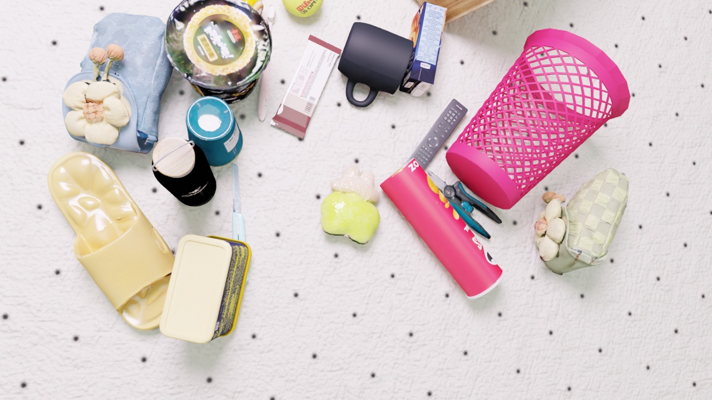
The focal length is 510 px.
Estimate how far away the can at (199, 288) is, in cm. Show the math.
Edges: (218, 236), (194, 343)
Actual span across the line of sight ~ 14.4 cm
Apparent span = sqrt((218 - 194)**2 + (343 - 236)**2) = 110 px
Depth = focal length * actual span / apparent span = 510 * 14.4 / 110 = 66.8 cm
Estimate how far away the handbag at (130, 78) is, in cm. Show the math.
Edges: (119, 13), (119, 149)
Actual span across the line of sight ~ 18.2 cm
Apparent span = 149 - 13 = 136 px
Depth = focal length * actual span / apparent span = 510 * 18.2 / 136 = 68.2 cm
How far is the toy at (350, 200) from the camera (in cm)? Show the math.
Edges: (356, 165), (356, 242)
Actual span across the line of sight ~ 11.5 cm
Apparent span = 242 - 165 = 77 px
Depth = focal length * actual span / apparent span = 510 * 11.5 / 77 = 76.2 cm
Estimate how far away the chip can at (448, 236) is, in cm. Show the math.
Edges: (397, 171), (491, 290)
Actual span across the line of sight ~ 22.9 cm
Apparent span = sqrt((491 - 397)**2 + (290 - 171)**2) = 152 px
Depth = focal length * actual span / apparent span = 510 * 22.9 / 152 = 76.8 cm
